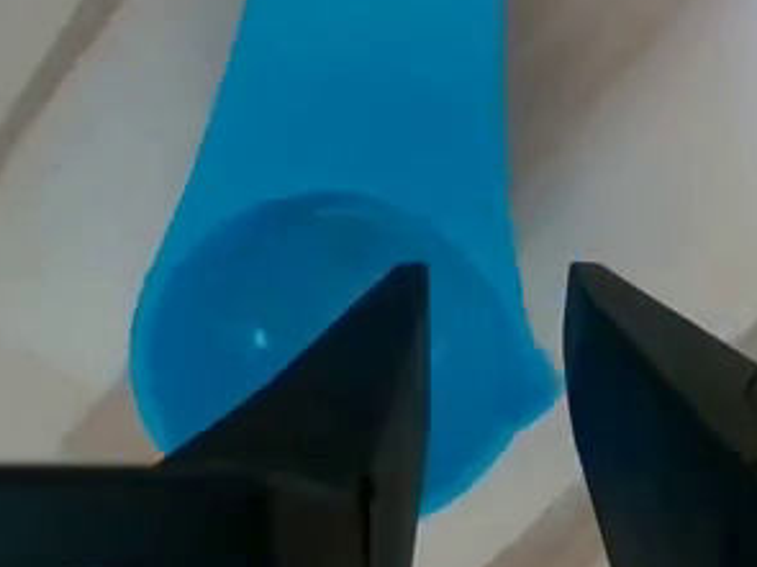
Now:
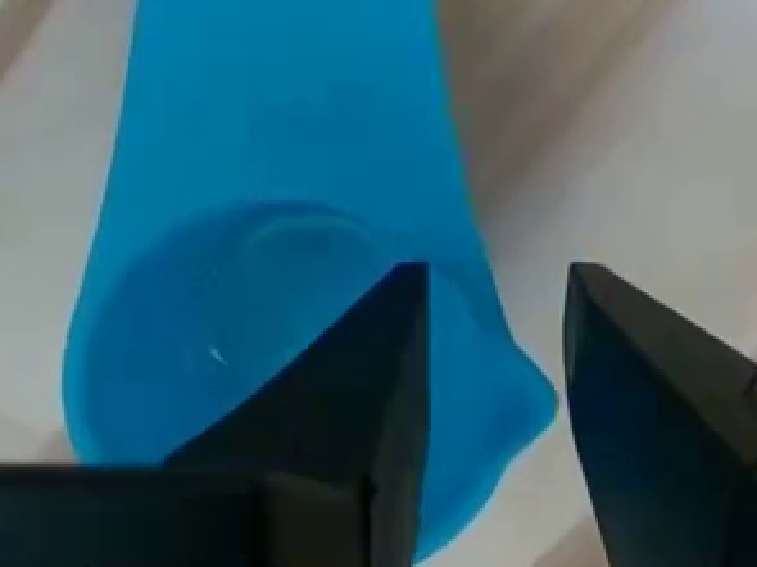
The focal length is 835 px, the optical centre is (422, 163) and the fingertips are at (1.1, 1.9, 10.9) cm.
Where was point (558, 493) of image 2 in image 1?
[560, 457]
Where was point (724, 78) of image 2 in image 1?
[732, 72]
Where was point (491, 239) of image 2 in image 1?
[519, 219]
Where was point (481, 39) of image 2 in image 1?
[522, 22]
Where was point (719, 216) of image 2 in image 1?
[717, 203]
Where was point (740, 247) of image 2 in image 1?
[733, 233]
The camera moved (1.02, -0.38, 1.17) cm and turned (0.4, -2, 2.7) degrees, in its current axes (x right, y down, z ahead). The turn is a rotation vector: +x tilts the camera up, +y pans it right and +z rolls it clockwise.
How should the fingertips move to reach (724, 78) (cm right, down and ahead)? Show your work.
In image 1: (732, 72)
Lens distortion: small
Corrected for the turn = (732, 72) rotated by (-0.4, 2, -2.7) degrees = (761, 61)
Shift in x = 761 - 724 = 37 px
Pixels from centre = 761 - 422 = 339 px
Depth = (focal length * move right - pixels from centre * move ahead) / shift = (835 * 1.02 - 339 * 1.17) / 37 = (851.7 - 396.63) / 37 = 455.07 / 37 = 12.3 cm
Right of the camera = (x - centre x) * depth / focal length = (724 - 422) * 12.3 / 835 = 4.4 cm
Down from the camera = (y - centre y) * depth / focal length = (78 - 163) * 12.3 / 835 = -1.3 cm
Offset = (right, down, depth) - fingertips = (4.4, -1.3, 12.3) - (1.1, 1.9, 10.9) = (3.3, -3.2, 1.4) cm
Between the fingers? no
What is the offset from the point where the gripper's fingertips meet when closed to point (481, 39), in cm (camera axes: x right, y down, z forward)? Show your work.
In image 1: (522, 22)
Lens distortion: small
Corrected for the turn = (522, 22) rotated by (-0.4, 2, -2.7) degrees = (545, 22)
Shift in x = 545 - 481 = 64 px
Pixels from centre = 545 - 422 = 123 px
Depth = (focal length * move right - pixels from centre * move ahead) / shift = (835 * 1.02 - 123 * 1.17) / 64 = (851.7 - 143.91) / 64 = 707.79 / 64 = 11.1 cm
Right of the camera = (x - centre x) * depth / focal length = (481 - 422) * 11.1 / 835 = 0.8 cm
Down from the camera = (y - centre y) * depth / focal length = (39 - 163) * 11.1 / 835 = -1.6 cm
Offset = (right, down, depth) - fingertips = (0.8, -1.6, 11.1) - (1.1, 1.9, 10.9) = (-0.3, -3.5, 0.2) cm
Between the fingers? no
